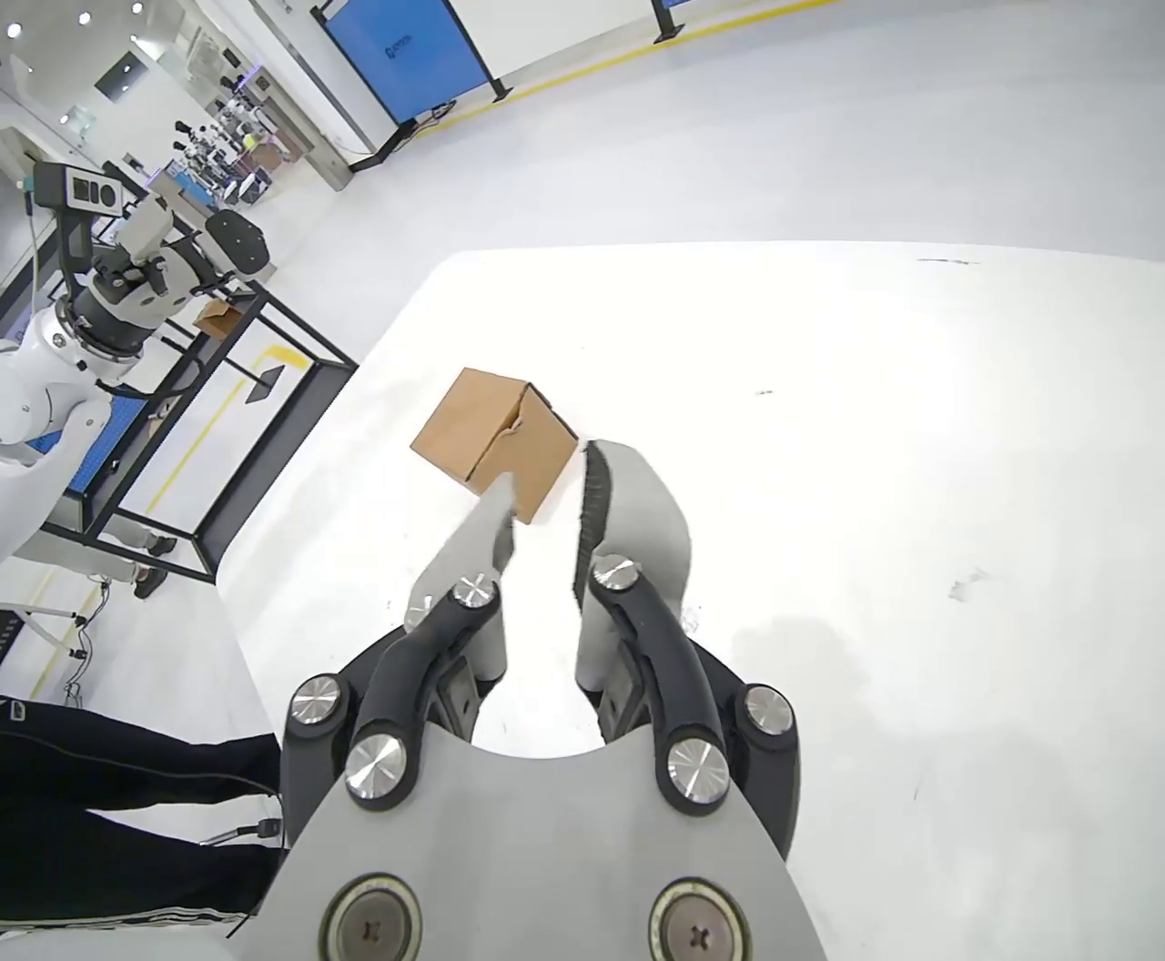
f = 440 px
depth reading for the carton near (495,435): 31 centimetres
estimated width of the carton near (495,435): 11 centimetres
